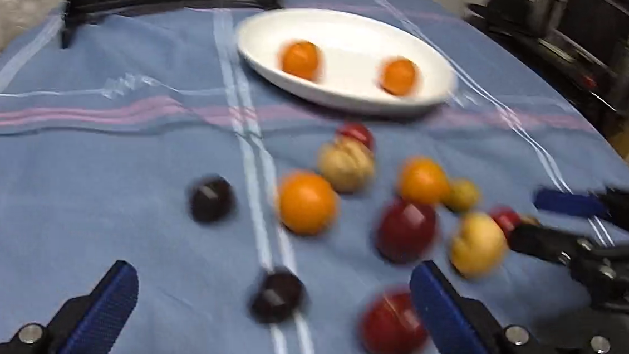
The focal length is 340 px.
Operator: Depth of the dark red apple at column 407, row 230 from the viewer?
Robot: The camera is 18.3cm from the dark red apple at column 407, row 230.
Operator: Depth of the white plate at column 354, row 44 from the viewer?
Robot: The camera is 43.5cm from the white plate at column 354, row 44.
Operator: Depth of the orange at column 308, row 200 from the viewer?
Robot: The camera is 19.6cm from the orange at column 308, row 200.
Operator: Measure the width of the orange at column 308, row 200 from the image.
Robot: About 3.5cm, judging by the image.
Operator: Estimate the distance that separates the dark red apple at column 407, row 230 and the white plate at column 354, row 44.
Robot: It's about 32.4cm.
